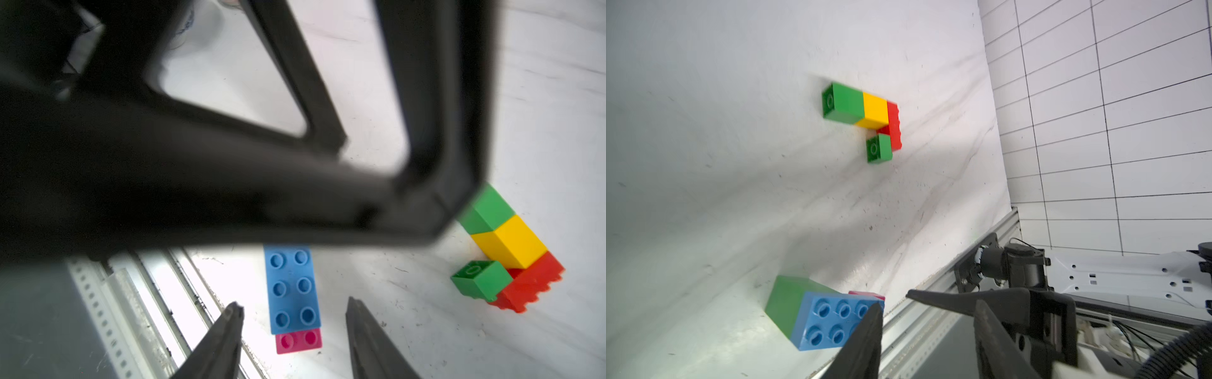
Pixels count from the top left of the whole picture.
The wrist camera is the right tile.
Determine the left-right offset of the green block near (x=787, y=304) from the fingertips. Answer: left by 11.1 cm
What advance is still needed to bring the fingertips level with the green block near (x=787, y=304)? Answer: about 5.7 cm
